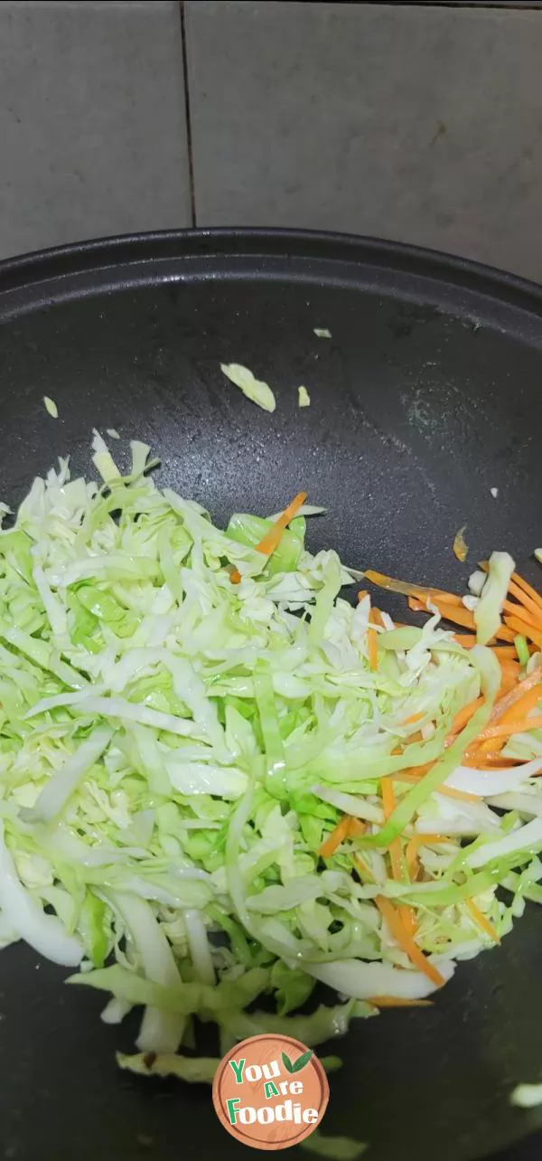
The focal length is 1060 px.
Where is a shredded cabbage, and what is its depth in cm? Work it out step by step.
Position in the image: (493, 596)
Opposite edges: (481, 643), (504, 552)
Apparent size = √((504 − 481)² + (643 − 552)²) = 94 px
Real size ≈ 4.5 cm
Distance from the camera = focal length × real size / apparent size = 1060 × 4.5 / 94 = 50.7 cm
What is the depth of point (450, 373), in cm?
52.4
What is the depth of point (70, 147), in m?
0.542
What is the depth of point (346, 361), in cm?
53.8
